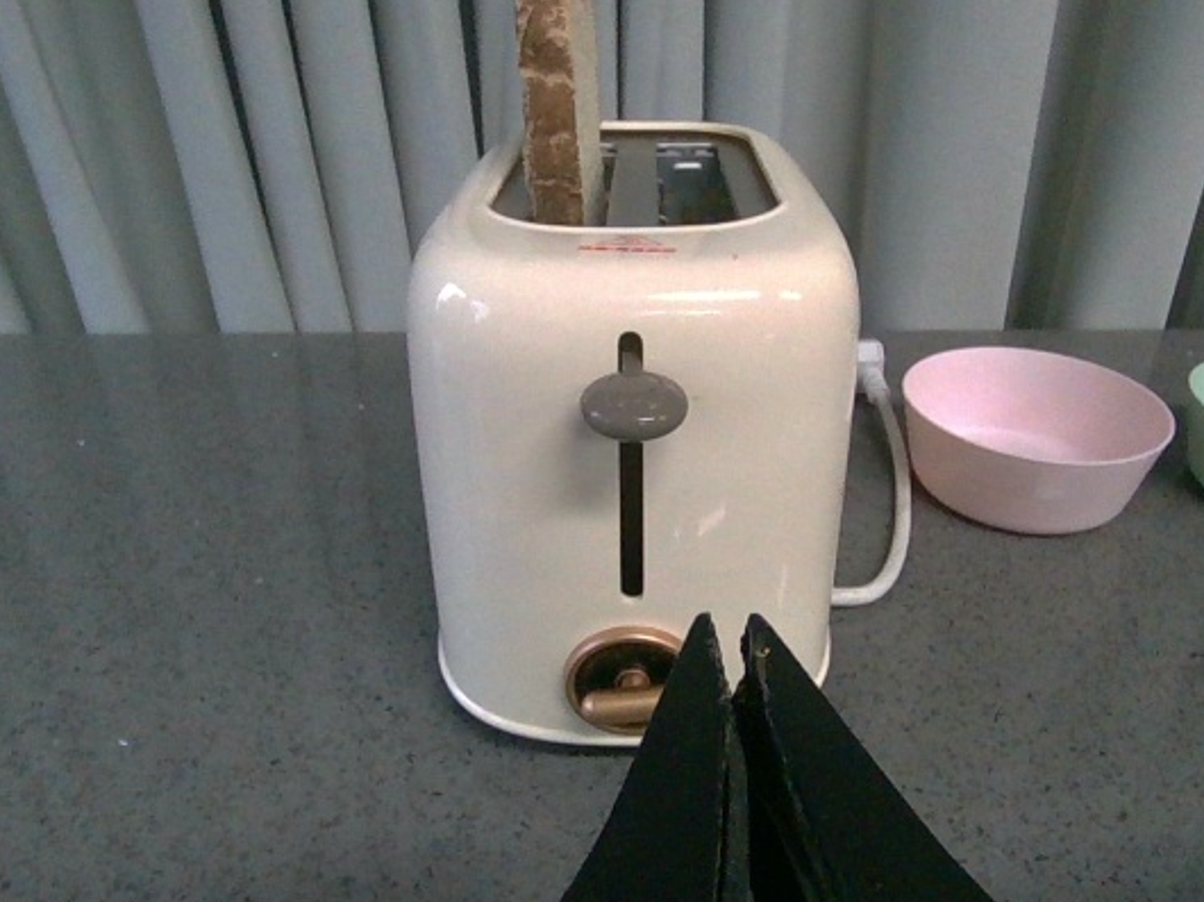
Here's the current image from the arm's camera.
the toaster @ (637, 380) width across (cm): 11.9
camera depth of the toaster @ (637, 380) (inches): 8.2
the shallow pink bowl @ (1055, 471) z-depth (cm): 37.1
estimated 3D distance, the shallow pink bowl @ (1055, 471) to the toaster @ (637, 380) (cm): 24.0
